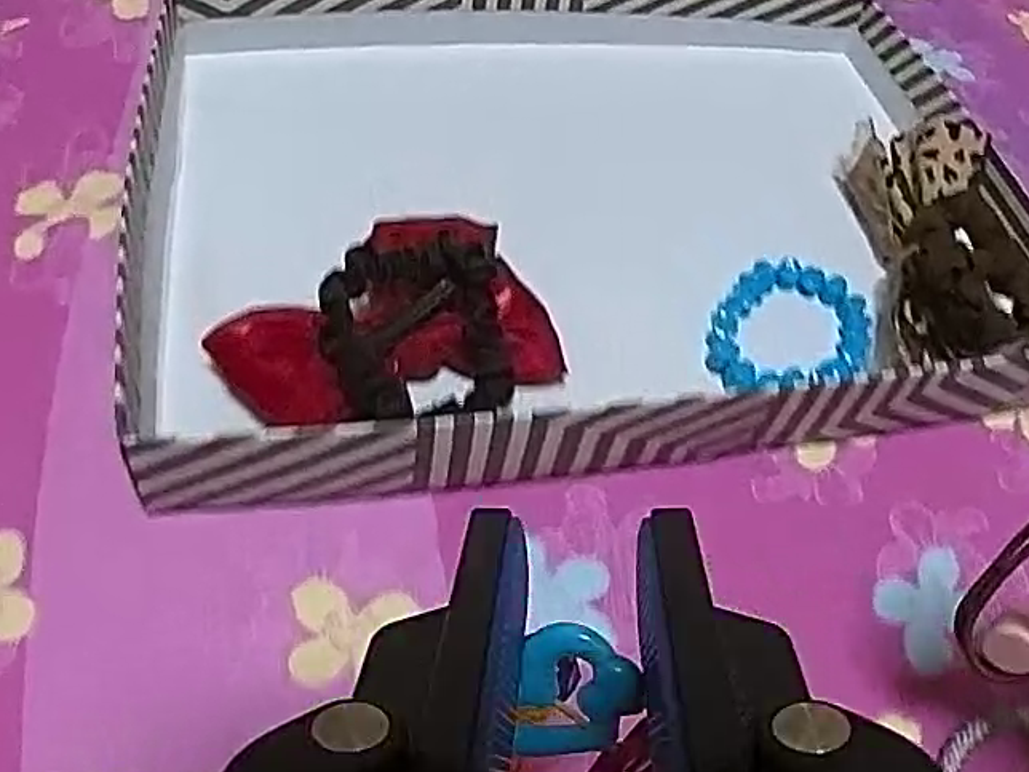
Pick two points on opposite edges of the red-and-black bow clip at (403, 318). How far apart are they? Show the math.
Physical size ~ 10.5 cm
Edge pixels: (204, 341), (542, 302)
Size in the image = sqrt((542 - 204)**2 + (341 - 302)**2) = 340 px
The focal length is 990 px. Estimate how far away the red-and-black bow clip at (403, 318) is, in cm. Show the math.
Depth = focal length * physical size / size in the image = 990 * 10.5 / 340 = 30.6 cm
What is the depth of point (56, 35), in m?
0.38
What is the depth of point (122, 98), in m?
0.37
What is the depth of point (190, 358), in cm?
28.6
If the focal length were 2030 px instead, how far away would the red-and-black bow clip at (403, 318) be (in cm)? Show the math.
Depth = focal length * physical size / size in the image = 2030 * 10.5 / 340 = 62.7 cm
